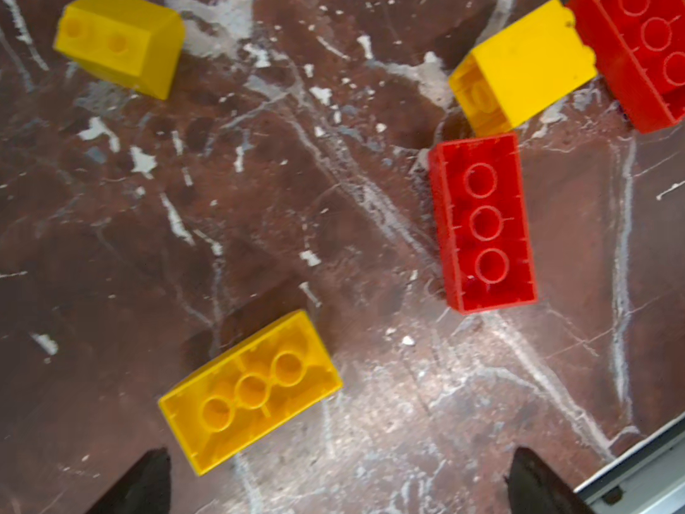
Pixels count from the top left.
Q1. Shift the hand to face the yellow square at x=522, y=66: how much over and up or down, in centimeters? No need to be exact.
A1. 7 centimeters right, 7 centimeters up

